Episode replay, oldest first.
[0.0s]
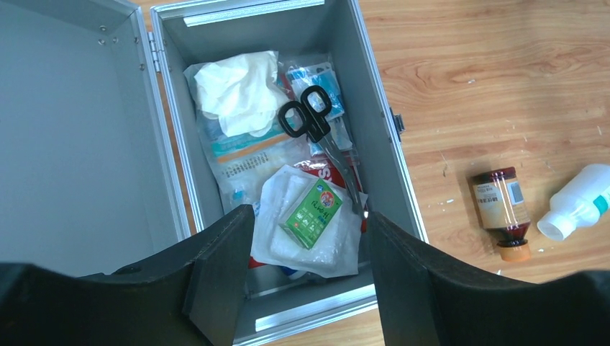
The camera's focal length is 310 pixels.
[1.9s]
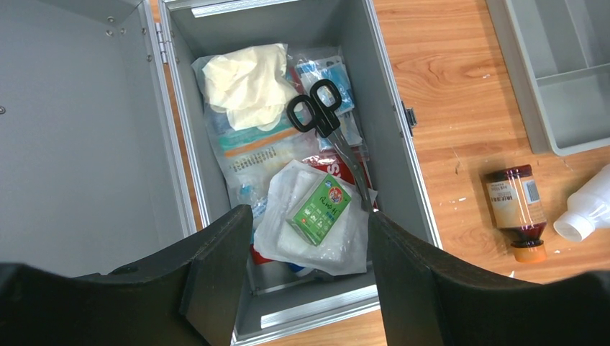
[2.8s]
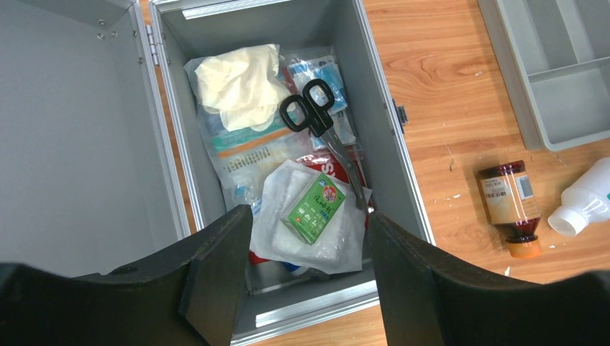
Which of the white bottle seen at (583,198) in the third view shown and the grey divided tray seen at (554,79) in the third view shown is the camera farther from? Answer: the grey divided tray
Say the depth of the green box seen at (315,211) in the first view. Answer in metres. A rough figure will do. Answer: 0.28 m
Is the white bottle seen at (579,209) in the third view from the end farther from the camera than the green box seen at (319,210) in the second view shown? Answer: yep
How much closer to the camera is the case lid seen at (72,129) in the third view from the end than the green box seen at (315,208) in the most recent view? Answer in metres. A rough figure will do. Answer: 0.07 m
